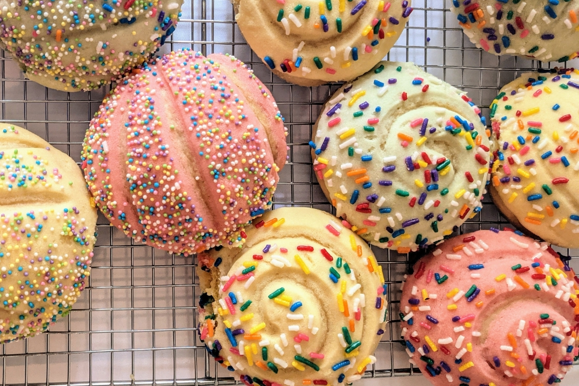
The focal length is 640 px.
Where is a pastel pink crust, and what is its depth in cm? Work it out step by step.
Position in the image: (185, 152)
Edge pixels: (110, 221), (263, 84)
Size in the image = sqrt((263 - 110)**2 + (221 - 84)**2) = 205 px
Real size ~ 9.7 cm
Distance from the camera = focal length * real size / size in the image = 640 * 9.7 / 205 = 30.3 cm
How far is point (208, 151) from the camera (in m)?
0.293
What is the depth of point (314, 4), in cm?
31.2
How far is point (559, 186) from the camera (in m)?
0.330
